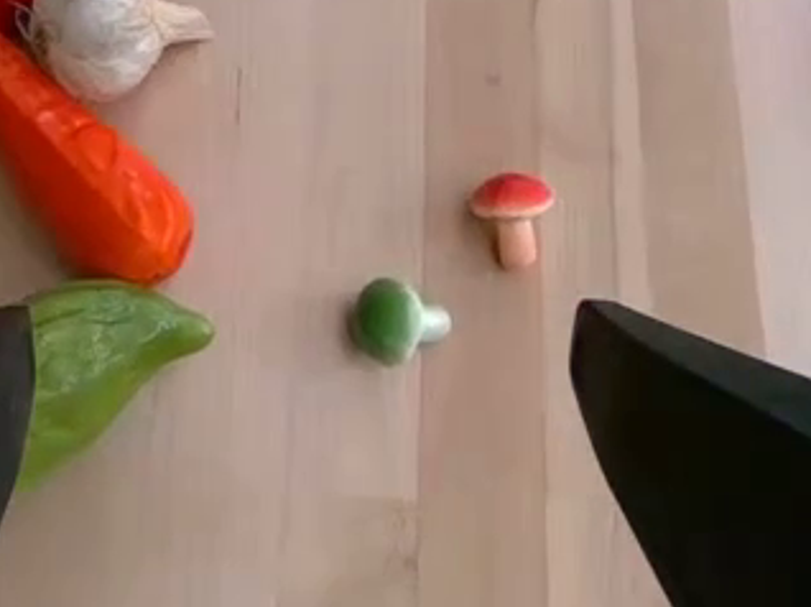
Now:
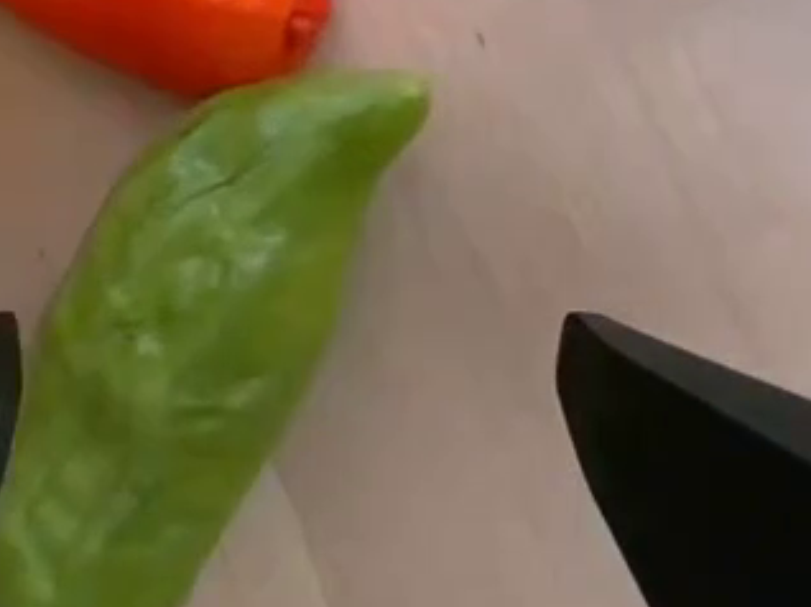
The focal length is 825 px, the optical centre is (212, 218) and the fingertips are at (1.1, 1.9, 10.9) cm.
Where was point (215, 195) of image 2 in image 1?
[101, 326]
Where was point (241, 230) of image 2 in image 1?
[103, 349]
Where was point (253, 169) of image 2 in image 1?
[124, 324]
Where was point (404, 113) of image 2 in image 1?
[199, 338]
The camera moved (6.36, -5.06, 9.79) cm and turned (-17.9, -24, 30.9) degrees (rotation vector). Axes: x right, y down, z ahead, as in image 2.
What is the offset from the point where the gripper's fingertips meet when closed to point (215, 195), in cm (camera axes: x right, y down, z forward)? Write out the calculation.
In image 1: (101, 326)
Lens distortion: small
With the camera's turn undone = (101, 326) rotated by (17.9, 24, -30.9) degrees = (444, 22)
Disparity in x = 444 - 215 = 229 px
Pixels from centre = 444 - 212 = 232 px
Depth = (focal length × move right - pixels from centre × move ahead) / disparity = (825 × 6.36 - 232 × 9.79) / 229 = (5247 - 2271.28) / 229 = 2975.72 / 229 = 13.0 cm
Right of the camera = (x - centre x) × depth / focal length = (215 - 212) × 13.0 / 825 = 0.0 cm
Down from the camera = (y - centre y) × depth / focal length = (195 - 218) × 13.0 / 825 = -0.4 cm
From the fingertips = (right, down, depth) - fingertips = (0.0, -0.4, 13.0) - (1.1, 1.9, 10.9) = (-1.1, -2.3, 2.1) cm
Is that point where the fingertips would close? no
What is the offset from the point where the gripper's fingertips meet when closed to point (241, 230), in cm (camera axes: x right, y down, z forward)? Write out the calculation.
In image 1: (103, 349)
Lens distortion: small
With the camera's turn undone = (103, 349) rotated by (17.9, 24, -30.9) degrees = (457, 41)
Disparity in x = 457 - 241 = 216 px
Pixels from centre = 457 - 212 = 245 px
Depth = (focal length × move right - pixels from centre × move ahead) / disparity = (825 × 6.36 - 245 × 9.79) / 216 = (5247 - 2398.55) / 216 = 2848.45 / 216 = 13.2 cm
Right of the camera = (x - centre x) × depth / focal length = (241 - 212) × 13.2 / 825 = 0.5 cm
Down from the camera = (y - centre y) × depth / focal length = (230 - 218) × 13.2 / 825 = 0.2 cm
From the fingertips = (right, down, depth) - fingertips = (0.5, 0.2, 13.2) - (1.1, 1.9, 10.9) = (-0.6, -1.7, 2.3) cm
Is that point where the fingertips would close? no
